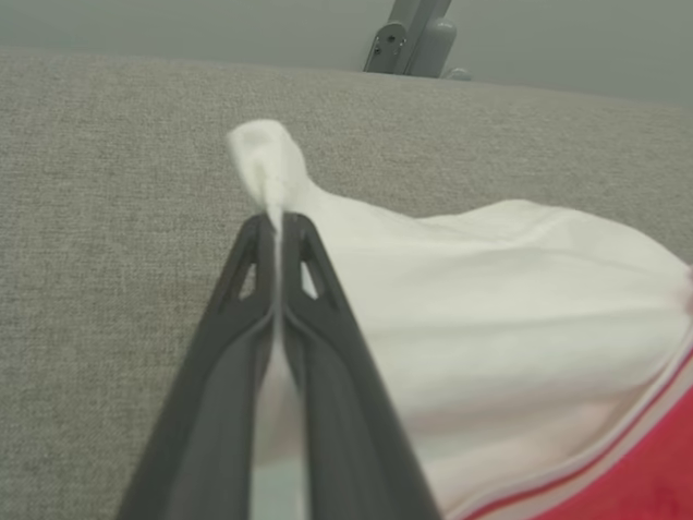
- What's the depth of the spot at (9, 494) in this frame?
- 117 millimeters
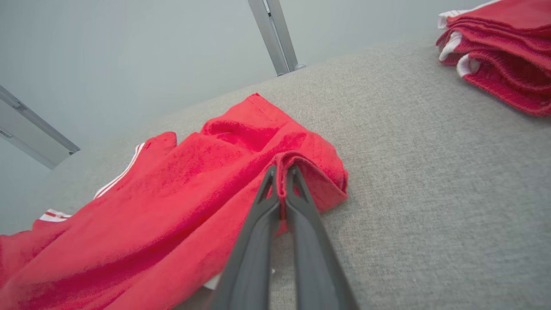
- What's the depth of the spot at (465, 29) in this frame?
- 178 millimeters
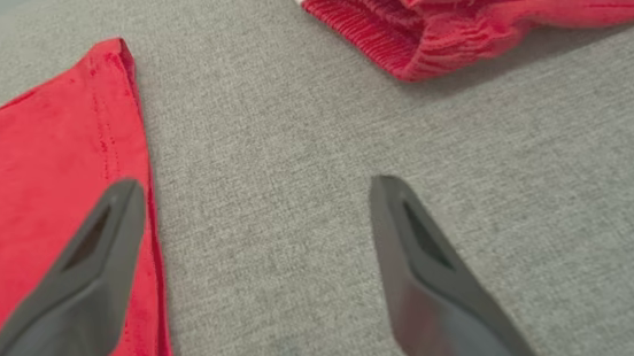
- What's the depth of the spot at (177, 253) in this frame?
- 172 millimeters
